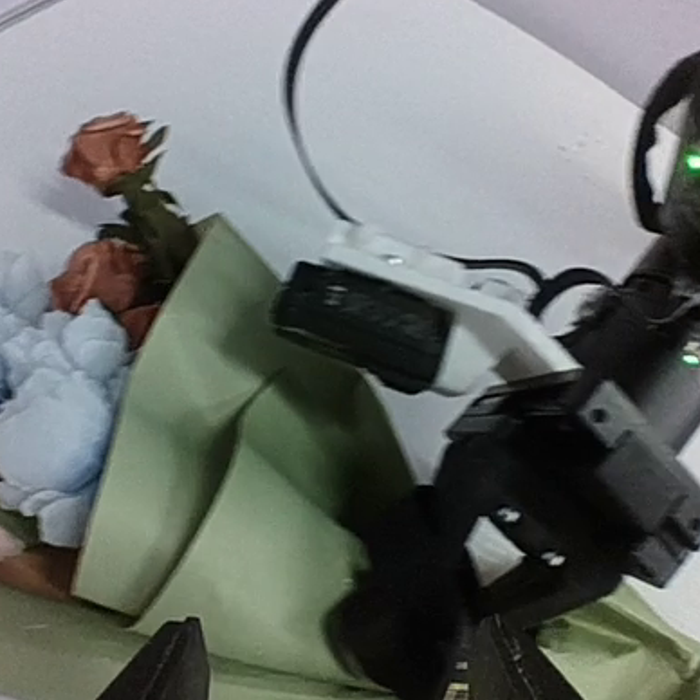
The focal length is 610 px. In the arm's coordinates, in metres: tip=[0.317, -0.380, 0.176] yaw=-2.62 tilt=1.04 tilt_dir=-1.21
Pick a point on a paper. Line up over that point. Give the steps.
Paper: at (237, 491)
Where the gripper would land: (270, 662)
Gap right in the picture ≈ -0.014 m
Gap up in the picture ≈ 0.050 m
Picture right, in the arm's axes = (cos(yaw), sin(yaw)) = (cos(-2.62), sin(-2.62)) = (-0.867, -0.498)
Picture up, in the arm's axes = (-sin(yaw), cos(yaw)) = (0.498, -0.867)
Move = gap right × picture right + gap up × picture up = -0.014 × (-0.867, -0.498) + 0.050 × (0.498, -0.867) = (0.037, -0.036) m
Target = tip + move = (0.317, -0.380) + (0.037, -0.036) = (0.354, -0.416) m
Distance to move = √(0.037² + (-0.036)²) = 0.052 m
Already lined up (within 0.02 m)? 0.052 ≥ 0.02, so no
